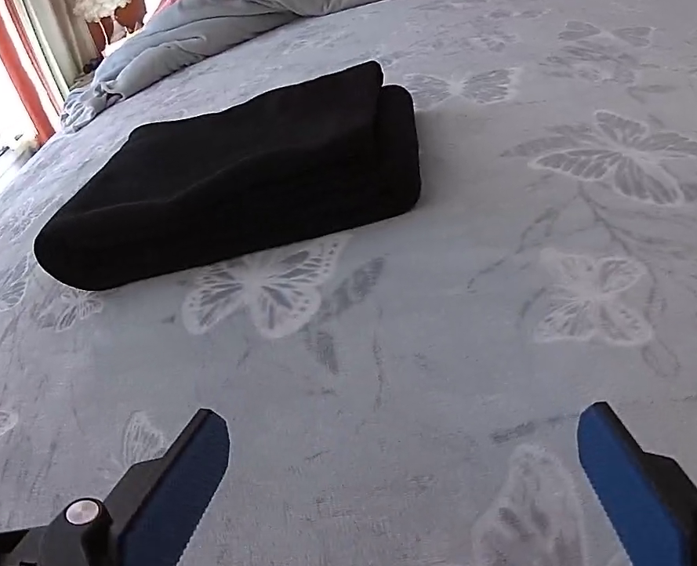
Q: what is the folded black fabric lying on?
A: the grey butterfly-patterned bed cover
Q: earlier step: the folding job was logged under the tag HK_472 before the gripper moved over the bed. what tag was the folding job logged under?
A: the folding job was logged under HK_472.
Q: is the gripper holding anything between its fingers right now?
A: no, there's nothing between the gripper's fingers.
Q: Which is the closer of the two, the point at [82, 423] or the point at [337, 459]? Use a full sentence.
A: Between the point at [82, 423] and the point at [337, 459], the one that comes first in depth is the point at [337, 459].
Q: Between the point at [97, 444] and the black pants at pixel [240, 188], how much farther out is the latter in inches? Use a full sentence.
A: Relative to the point at [97, 444], the black pants at pixel [240, 188] are further back by 2.6 inches.
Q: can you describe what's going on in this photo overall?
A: a gripper with two blue-padded fingers is held over a bed with a grey, butterfly-patterned cover. a folded black piece of fabric lies on the bed, and a rumpled grey blanket is bunched up behind it. there's a bright window area with a reddish curtain at the upper left.
